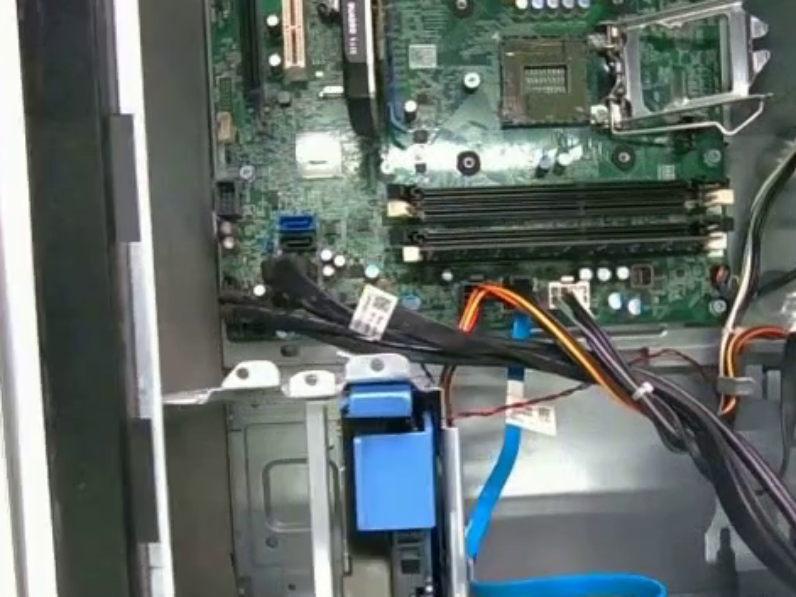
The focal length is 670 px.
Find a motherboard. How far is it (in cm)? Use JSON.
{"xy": [418, 139], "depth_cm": 31.8}
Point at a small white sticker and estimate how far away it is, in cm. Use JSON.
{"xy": [377, 305], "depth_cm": 24.9}
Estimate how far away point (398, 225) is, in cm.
31.8
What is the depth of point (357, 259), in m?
0.319
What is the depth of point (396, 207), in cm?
30.1
